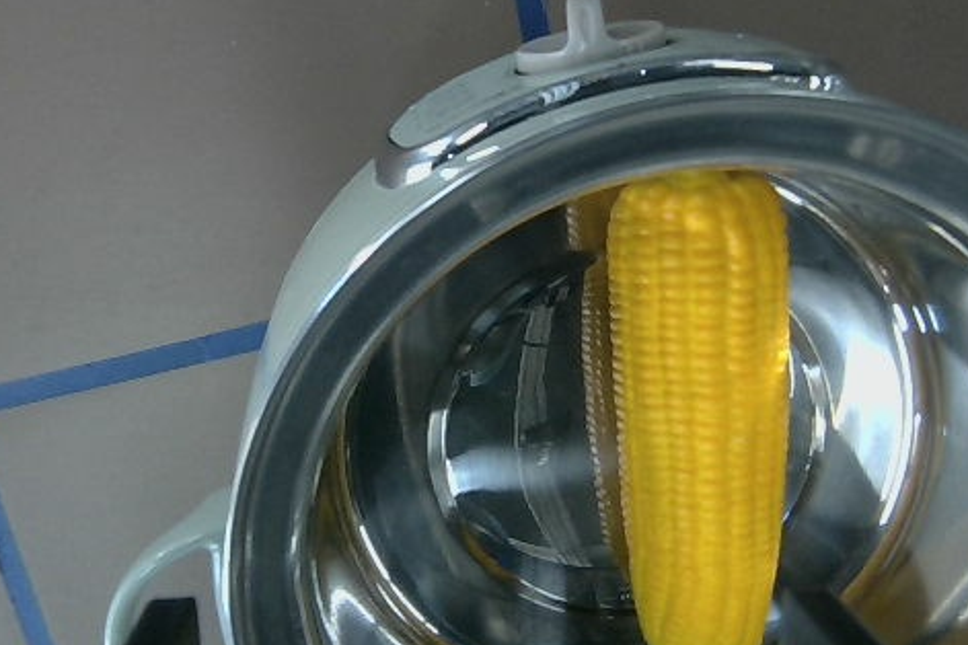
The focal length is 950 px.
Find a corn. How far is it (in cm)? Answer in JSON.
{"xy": [703, 436], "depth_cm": 25.7}
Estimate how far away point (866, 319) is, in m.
0.271
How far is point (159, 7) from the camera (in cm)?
31.5
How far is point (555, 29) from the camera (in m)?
0.321
